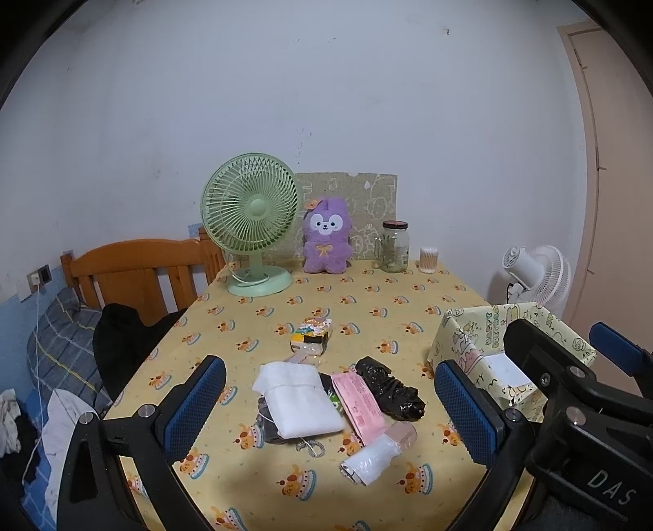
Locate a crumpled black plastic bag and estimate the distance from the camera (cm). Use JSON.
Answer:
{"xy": [389, 386], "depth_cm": 27.8}

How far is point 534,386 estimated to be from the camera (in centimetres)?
15.8

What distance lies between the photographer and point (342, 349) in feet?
1.281

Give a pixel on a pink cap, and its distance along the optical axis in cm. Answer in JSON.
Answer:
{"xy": [377, 451], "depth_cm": 20.5}

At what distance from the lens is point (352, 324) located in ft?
1.508

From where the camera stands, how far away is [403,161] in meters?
0.686

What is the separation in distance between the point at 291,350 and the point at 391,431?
212mm

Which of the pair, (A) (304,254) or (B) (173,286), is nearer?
(A) (304,254)

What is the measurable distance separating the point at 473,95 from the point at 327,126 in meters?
0.543

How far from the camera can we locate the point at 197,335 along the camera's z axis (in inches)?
16.44

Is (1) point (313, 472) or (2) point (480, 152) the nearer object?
(1) point (313, 472)

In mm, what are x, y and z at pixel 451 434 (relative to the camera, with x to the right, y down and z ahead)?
(141, 172, 228)

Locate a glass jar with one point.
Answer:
(394,247)

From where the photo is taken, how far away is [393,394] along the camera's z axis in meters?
0.263

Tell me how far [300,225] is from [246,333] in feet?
1.397

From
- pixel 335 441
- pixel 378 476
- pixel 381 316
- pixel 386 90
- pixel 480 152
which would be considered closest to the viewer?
pixel 378 476

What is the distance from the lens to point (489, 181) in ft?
2.319

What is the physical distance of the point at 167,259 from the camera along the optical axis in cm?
73.9

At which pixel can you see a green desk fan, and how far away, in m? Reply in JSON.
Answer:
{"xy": [251, 222], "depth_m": 0.469}

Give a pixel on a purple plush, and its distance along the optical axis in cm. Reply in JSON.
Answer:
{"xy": [326, 237], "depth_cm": 67.0}

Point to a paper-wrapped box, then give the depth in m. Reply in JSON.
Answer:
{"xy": [478, 332], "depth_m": 0.307}

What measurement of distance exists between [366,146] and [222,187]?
459 millimetres

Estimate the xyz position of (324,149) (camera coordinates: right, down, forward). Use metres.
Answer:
(-0.016, -0.401, 0.667)
